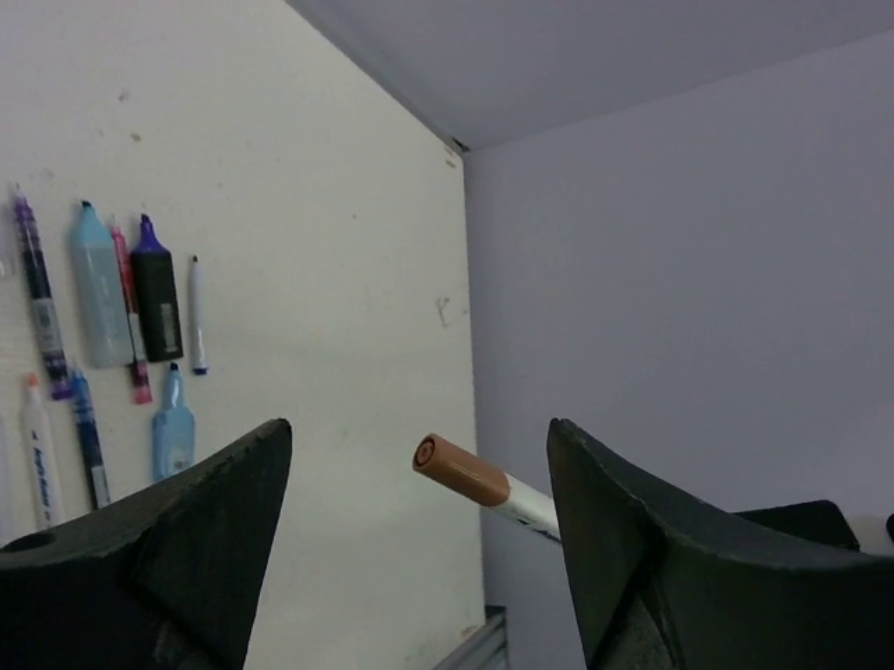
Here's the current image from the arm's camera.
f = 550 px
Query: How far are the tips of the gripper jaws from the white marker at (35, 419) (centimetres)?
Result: Distance is 26.4 centimetres.
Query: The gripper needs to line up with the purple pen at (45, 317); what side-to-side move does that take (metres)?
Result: It's 0.221 metres left.
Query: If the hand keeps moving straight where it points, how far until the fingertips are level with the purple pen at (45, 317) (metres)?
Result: Around 0.131 metres to go.
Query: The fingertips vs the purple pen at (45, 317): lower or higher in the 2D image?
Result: In the 2D image, the fingertips appear lower than the purple pen at (45, 317).
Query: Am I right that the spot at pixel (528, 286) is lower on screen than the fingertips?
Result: No.
